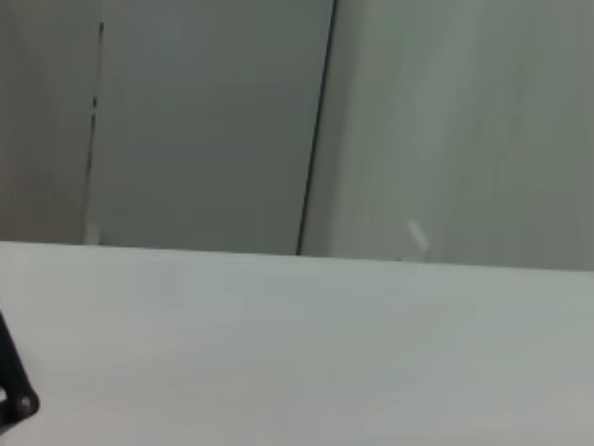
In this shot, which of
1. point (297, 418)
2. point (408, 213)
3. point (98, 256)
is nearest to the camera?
point (297, 418)

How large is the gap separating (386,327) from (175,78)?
911mm

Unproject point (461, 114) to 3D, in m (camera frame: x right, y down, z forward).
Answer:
(0.165, -0.109, 1.222)

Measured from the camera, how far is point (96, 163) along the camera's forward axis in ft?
5.012

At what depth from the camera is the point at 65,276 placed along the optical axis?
0.638 meters

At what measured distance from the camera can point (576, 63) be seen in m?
1.005

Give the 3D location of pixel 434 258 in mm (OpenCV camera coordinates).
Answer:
(146, 38, 1296)

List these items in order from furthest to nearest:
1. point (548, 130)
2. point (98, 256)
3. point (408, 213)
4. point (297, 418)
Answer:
point (408, 213) > point (548, 130) > point (98, 256) > point (297, 418)

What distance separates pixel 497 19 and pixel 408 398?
649mm

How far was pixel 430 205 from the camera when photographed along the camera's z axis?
1.296 meters

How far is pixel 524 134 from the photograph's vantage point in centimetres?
109.6

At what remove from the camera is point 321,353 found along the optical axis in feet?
1.972

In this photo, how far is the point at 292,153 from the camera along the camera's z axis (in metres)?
1.574

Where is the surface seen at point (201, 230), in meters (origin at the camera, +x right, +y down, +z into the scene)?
(-0.122, 0.009, 1.600)

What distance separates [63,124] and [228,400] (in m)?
1.000

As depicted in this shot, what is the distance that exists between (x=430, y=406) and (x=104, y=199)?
1036 millimetres

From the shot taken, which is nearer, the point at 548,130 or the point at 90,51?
the point at 548,130

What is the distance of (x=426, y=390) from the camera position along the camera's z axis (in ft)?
1.907

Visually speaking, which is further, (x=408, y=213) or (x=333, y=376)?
(x=408, y=213)

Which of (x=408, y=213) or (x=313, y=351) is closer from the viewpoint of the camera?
(x=313, y=351)

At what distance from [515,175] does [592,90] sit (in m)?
0.155

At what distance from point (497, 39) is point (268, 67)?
17.02 inches

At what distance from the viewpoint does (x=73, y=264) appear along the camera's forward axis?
0.653 metres
